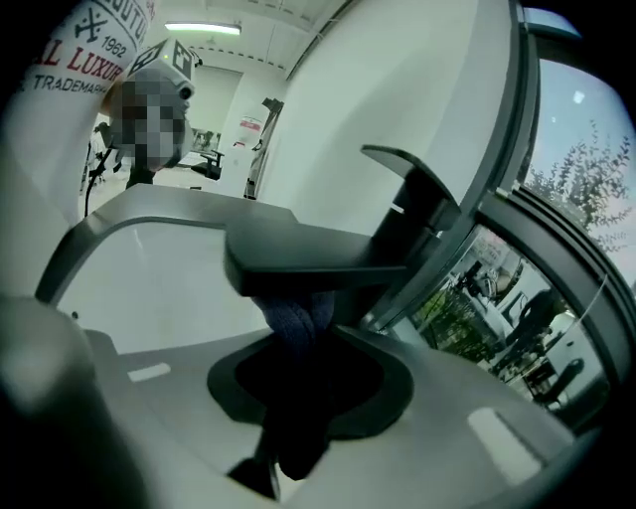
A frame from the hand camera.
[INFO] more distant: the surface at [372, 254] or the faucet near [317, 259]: The surface at [372, 254]
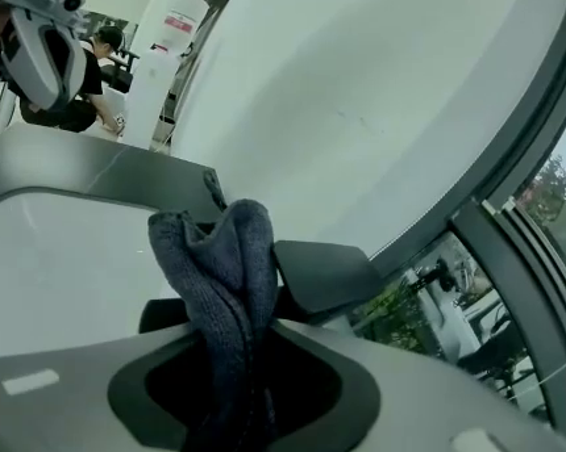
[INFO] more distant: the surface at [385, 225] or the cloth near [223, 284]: The surface at [385, 225]
